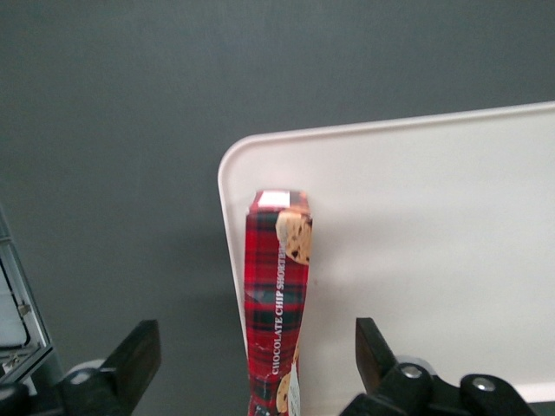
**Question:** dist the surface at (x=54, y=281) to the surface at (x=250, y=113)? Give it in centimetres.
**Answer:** 22.8 centimetres

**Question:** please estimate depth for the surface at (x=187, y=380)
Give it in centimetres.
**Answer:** 31.9 centimetres

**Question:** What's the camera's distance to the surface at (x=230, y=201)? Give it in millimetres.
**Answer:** 272 millimetres

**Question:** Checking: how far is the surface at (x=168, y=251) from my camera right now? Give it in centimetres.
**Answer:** 28.6 centimetres

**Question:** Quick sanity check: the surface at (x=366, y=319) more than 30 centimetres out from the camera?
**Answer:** no

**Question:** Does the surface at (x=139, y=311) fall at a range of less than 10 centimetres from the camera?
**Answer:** no

